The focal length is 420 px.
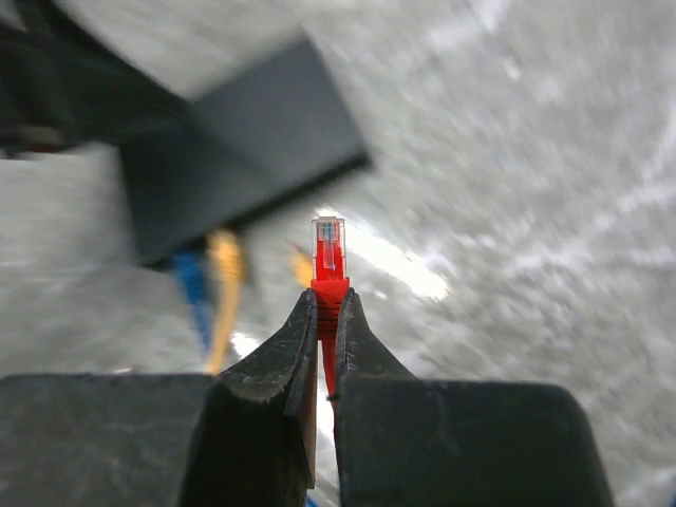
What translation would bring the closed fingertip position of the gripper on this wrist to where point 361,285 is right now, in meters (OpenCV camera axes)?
(0.015, 0.001, 0.092)

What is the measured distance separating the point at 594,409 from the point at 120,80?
0.300 meters

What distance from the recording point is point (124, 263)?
0.290 metres

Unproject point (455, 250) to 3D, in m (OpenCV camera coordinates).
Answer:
(0.062, 0.000, 0.232)

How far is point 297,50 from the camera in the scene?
0.267 m

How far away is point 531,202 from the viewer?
0.749 ft

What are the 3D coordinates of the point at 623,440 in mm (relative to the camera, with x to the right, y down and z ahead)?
(128, 88, 190)

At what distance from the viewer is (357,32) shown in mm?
289

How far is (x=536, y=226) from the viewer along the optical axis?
0.736 ft

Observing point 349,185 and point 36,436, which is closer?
point 36,436

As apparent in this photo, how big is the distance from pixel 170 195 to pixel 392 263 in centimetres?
14.7

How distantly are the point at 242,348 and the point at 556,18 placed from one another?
279 millimetres

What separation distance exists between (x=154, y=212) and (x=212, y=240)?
0.130 feet

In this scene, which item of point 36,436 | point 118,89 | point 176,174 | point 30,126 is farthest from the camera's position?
point 176,174

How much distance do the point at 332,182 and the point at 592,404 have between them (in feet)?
0.606

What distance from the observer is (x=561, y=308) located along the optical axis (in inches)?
8.30

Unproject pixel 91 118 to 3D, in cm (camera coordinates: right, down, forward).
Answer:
(-13.4, -7.0, 21.6)

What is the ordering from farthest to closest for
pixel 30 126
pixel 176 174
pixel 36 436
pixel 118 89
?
1. pixel 176 174
2. pixel 118 89
3. pixel 30 126
4. pixel 36 436

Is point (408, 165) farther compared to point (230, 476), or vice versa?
point (408, 165)

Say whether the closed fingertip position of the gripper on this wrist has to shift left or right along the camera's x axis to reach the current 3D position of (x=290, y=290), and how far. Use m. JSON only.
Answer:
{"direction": "left", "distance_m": 0.028}

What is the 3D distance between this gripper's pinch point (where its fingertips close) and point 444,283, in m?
0.100

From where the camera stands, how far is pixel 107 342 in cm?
27.7

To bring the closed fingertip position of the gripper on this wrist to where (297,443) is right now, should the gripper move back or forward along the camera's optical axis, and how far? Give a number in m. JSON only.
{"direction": "back", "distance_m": 0.084}

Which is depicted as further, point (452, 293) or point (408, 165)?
point (408, 165)

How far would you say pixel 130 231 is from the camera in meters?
0.265

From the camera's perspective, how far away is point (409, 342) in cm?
22.6

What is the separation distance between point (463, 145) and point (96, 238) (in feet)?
0.868
